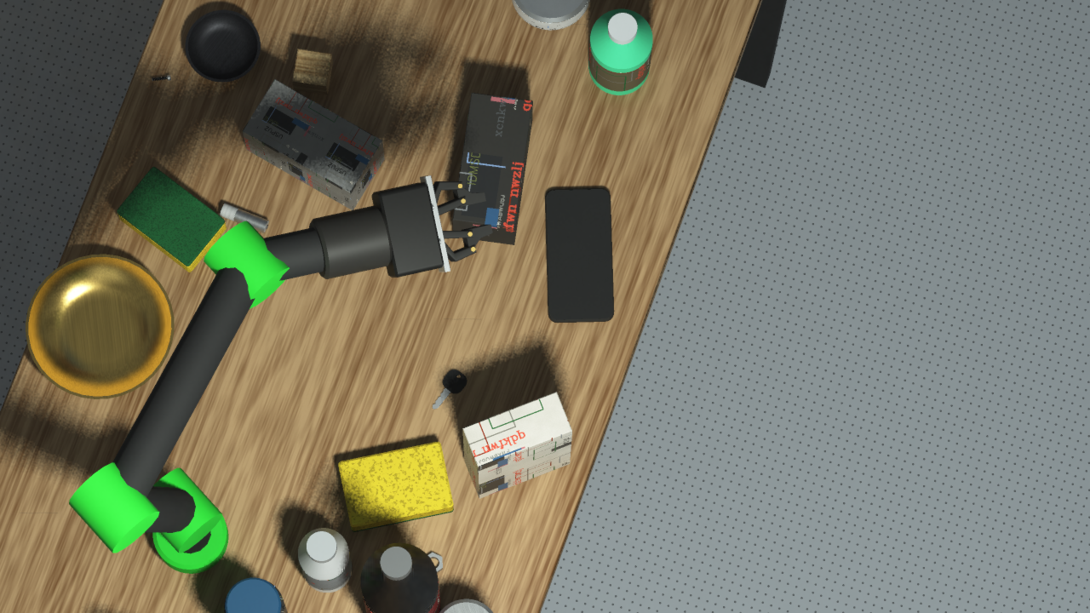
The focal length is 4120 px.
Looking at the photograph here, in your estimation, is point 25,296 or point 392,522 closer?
point 392,522

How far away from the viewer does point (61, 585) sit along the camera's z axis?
4.223m

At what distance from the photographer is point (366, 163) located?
4246mm

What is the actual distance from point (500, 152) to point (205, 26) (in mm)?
353

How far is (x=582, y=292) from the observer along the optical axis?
428.7 centimetres

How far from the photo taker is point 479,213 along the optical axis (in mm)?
4236

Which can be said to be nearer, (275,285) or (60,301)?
(275,285)

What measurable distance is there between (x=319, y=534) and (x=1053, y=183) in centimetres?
133.9

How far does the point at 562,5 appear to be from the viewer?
14.201 ft

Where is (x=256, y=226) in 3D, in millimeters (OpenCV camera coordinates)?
(-300, -83, 4296)

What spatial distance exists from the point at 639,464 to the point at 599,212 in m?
0.736

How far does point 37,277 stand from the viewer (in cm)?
502.6

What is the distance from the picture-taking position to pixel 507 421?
4083mm

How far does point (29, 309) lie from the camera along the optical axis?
167.59 inches

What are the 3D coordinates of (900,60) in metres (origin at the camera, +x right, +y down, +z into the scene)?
(0.439, -0.305, 5.097)

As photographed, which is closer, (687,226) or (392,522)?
(392,522)

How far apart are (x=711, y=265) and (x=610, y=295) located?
76.3 centimetres
